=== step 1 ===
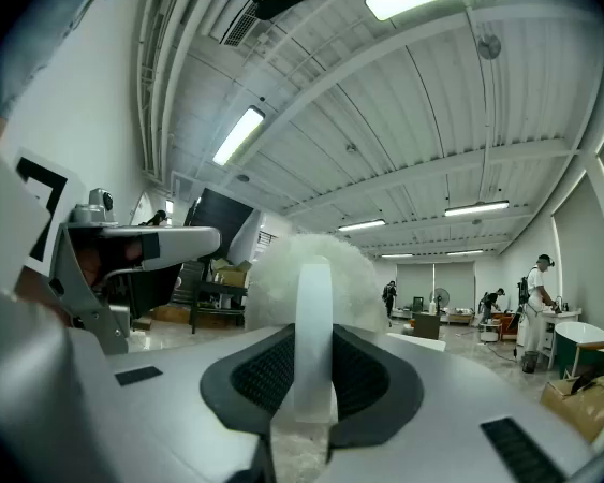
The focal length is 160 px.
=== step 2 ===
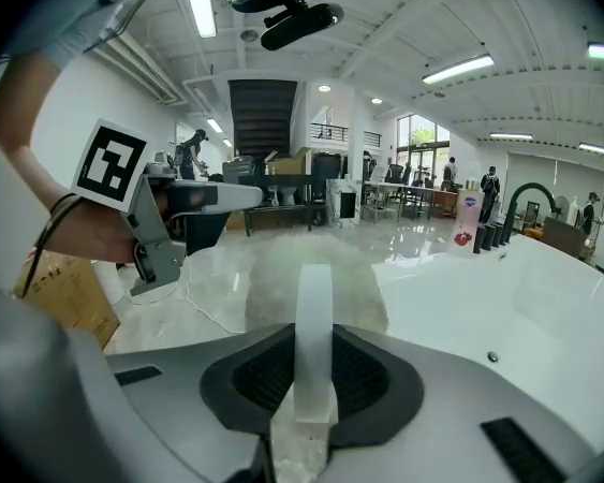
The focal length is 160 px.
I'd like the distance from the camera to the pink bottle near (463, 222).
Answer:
0.32 m
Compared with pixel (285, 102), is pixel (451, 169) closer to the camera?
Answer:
no
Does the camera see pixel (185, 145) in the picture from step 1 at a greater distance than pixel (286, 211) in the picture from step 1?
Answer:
no
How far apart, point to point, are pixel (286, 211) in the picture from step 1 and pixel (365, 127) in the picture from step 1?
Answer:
2.84 m
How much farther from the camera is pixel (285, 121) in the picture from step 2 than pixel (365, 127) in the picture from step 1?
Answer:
1.79 m
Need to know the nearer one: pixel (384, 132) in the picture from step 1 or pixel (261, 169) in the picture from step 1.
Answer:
pixel (384, 132) in the picture from step 1
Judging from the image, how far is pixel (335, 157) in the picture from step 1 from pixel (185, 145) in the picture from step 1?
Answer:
2.53 m
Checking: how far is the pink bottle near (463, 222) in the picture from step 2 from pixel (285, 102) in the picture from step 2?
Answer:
3.97 m
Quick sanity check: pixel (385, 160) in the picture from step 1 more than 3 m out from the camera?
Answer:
no
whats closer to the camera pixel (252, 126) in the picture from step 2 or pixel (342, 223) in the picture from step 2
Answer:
pixel (342, 223) in the picture from step 2
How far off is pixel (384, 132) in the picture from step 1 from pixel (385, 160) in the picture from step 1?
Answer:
0.49 m
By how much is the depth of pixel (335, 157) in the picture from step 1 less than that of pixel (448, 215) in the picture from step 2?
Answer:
1.50 m
